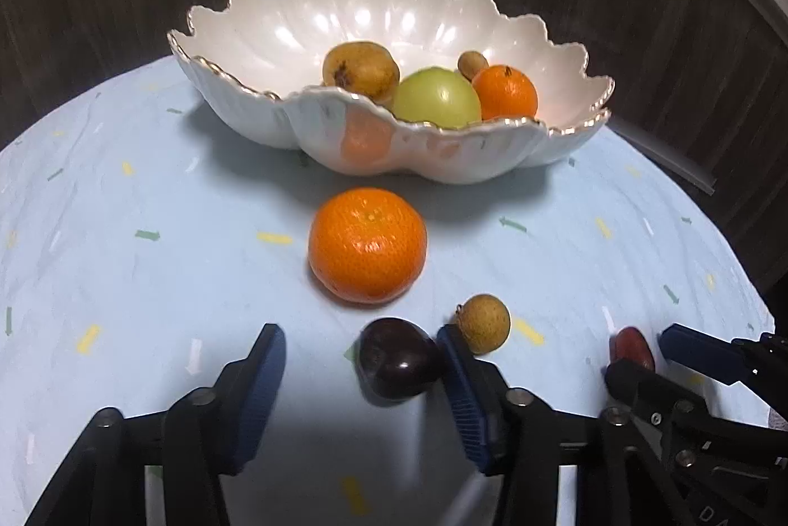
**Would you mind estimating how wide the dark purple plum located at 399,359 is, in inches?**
1.1 in or so.

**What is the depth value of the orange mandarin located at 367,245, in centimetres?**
Somewhere near 11.6 cm.

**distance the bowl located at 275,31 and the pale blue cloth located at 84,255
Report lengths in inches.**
It's about 8.8 in.

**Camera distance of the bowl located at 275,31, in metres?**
0.242 m or so.

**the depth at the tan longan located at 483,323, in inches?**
The depth is 4.5 in.

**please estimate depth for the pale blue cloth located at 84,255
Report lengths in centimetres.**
13.5 cm or so.

